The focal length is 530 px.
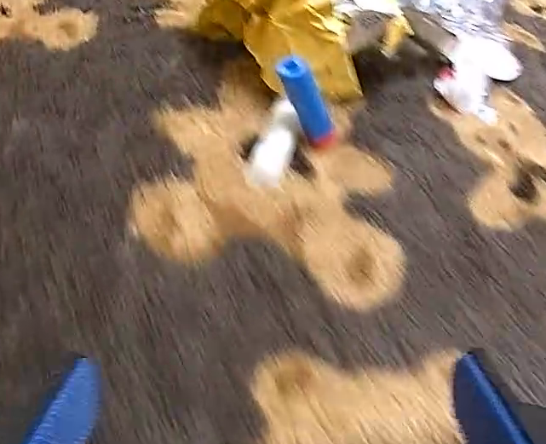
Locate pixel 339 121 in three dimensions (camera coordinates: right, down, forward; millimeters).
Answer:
(30, -45, 232)

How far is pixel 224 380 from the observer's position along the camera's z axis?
0.15 metres

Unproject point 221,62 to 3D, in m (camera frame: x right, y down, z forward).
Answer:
(-0.025, -0.078, 0.247)

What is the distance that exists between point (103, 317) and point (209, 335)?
3.4 cm

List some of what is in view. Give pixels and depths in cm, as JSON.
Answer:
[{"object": "desk", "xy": [22, 198], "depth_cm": 17.6}, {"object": "trash", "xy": [278, 9], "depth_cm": 20.2}]

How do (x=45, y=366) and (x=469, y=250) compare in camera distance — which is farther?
(x=469, y=250)

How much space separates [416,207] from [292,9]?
9.4cm

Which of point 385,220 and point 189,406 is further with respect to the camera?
point 385,220

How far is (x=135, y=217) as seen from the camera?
0.18m

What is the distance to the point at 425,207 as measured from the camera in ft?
0.68

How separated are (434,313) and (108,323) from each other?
109 mm

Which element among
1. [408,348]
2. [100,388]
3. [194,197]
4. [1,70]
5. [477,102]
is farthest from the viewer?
[477,102]

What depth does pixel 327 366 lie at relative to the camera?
0.516ft

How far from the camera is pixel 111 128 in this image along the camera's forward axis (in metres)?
0.21

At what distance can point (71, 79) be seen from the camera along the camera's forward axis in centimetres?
22.2

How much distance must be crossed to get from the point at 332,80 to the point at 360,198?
0.05 metres

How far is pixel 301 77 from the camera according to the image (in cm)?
19.2

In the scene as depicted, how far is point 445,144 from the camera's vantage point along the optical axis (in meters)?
0.24
